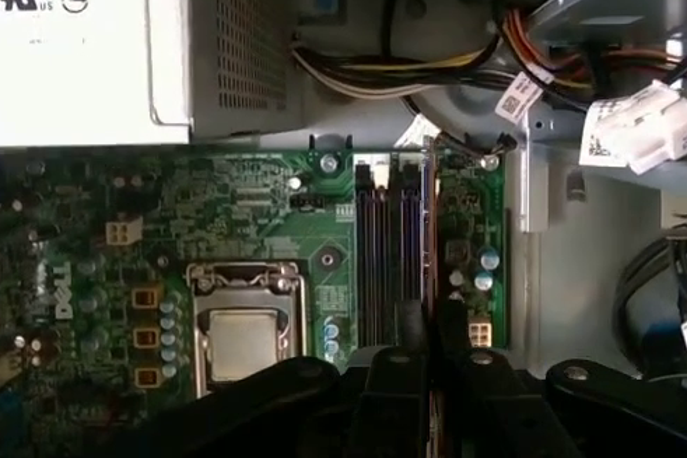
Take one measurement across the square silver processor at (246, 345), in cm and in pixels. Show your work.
Actual size ~ 3.2 cm
Opposite edges: (207, 345), (277, 345)
Apparent size = 277 - 207 = 70 px
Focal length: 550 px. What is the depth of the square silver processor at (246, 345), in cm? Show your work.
Distance from the camera = focal length * actual size / apparent size = 550 * 3.2 / 70 = 25.1 cm
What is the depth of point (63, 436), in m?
0.25
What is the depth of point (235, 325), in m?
0.25
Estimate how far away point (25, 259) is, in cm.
25.0
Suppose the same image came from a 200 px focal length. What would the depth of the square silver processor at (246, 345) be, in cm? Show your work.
Distance from the camera = focal length * actual size / apparent size = 200 * 3.2 / 70 = 9.1 cm
